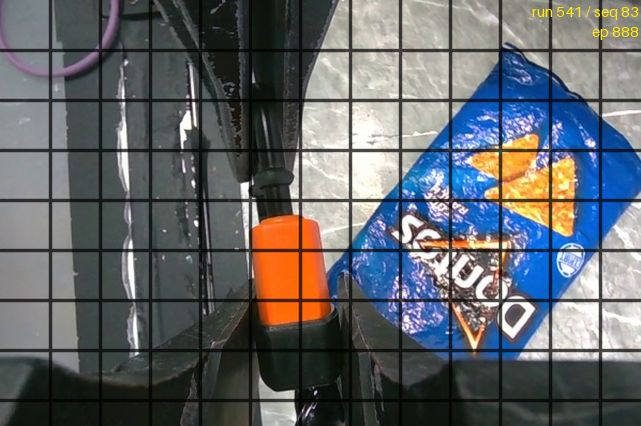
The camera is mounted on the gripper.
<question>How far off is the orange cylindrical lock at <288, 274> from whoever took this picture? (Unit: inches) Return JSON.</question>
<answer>{"result_in": 4.2}</answer>
